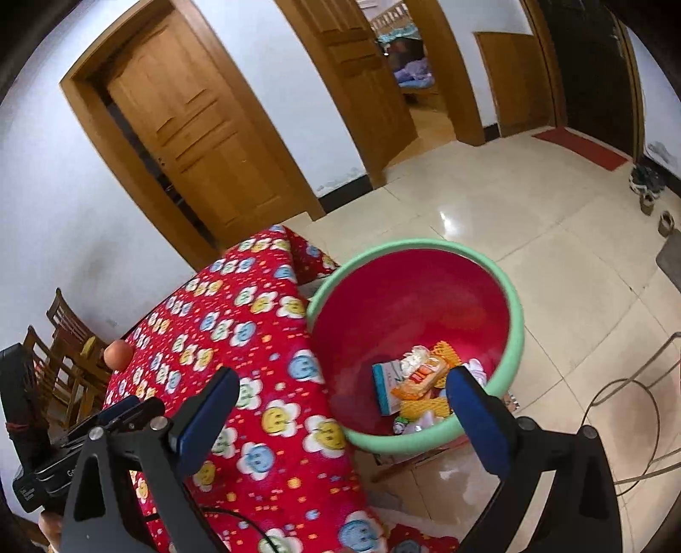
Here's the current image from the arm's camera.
What's the z-distance of the surface at (x=221, y=118) from the camera? (in cm) Answer in JSON.
=> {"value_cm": 123.6}
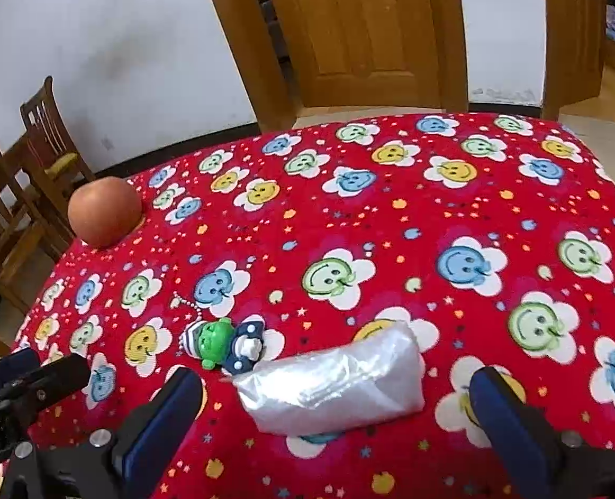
What's the z-distance of the surface at (x=389, y=27) from the camera? (in cm) Answer in JSON.
=> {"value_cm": 121.5}
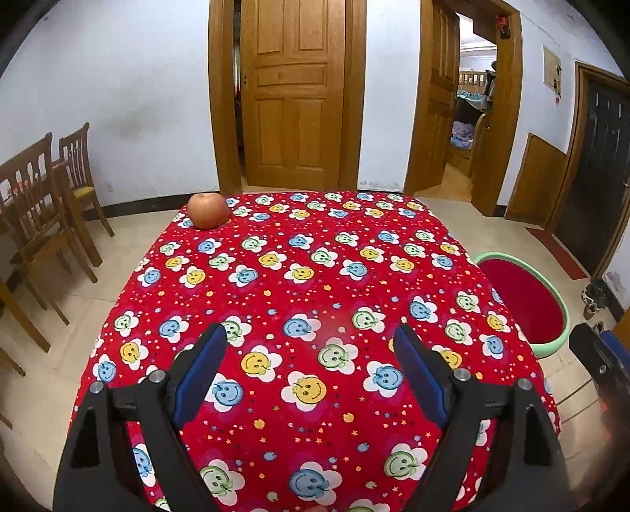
What's the z-distance of the surface at (x=464, y=167) from the camera? (in cm) Answer in JSON.
=> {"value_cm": 268.1}
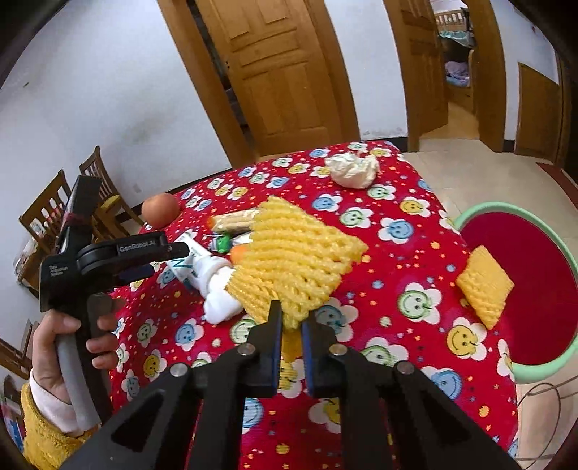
What's the z-distance of the surface at (x=172, y=226) from the camera? (in cm) Answer in JSON.
=> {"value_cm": 36.4}
